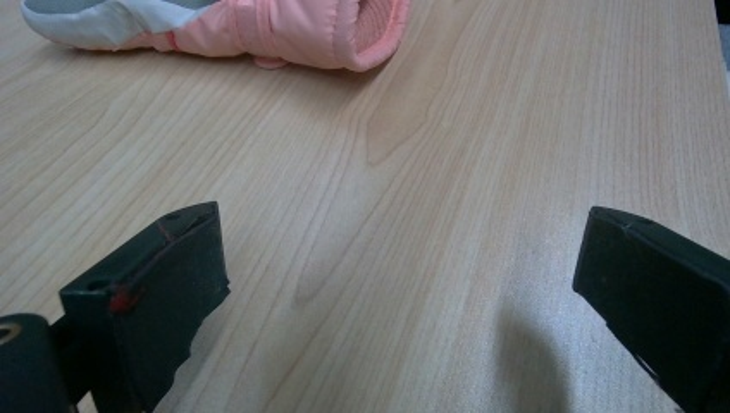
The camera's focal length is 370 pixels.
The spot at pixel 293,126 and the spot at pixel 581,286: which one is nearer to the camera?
spot at pixel 581,286
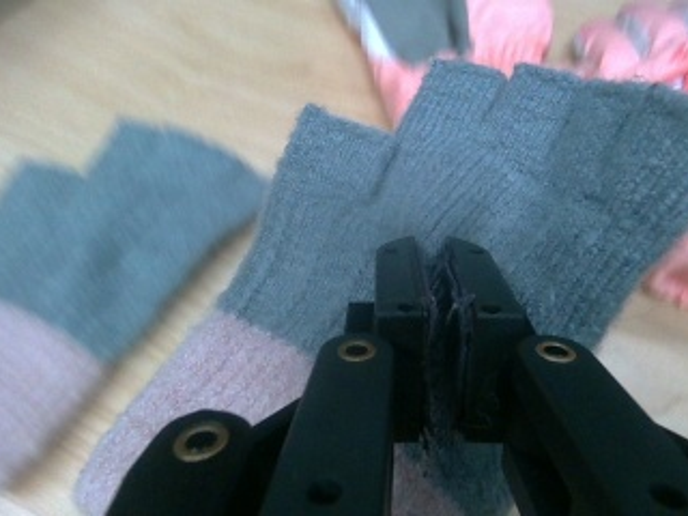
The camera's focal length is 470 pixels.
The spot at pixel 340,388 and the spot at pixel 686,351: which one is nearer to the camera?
spot at pixel 340,388
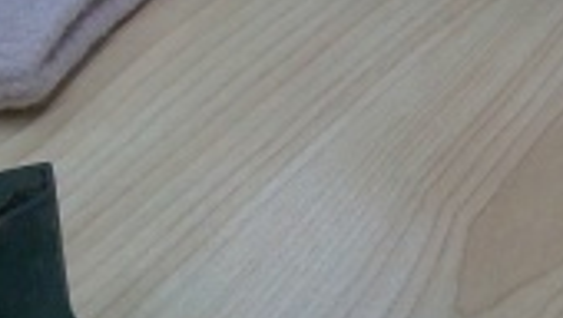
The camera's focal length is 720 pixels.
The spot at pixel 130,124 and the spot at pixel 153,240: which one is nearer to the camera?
spot at pixel 153,240
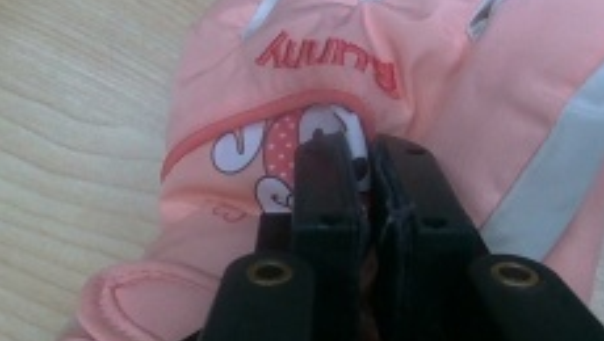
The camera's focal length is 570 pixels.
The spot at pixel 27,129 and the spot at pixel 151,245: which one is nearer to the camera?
spot at pixel 151,245
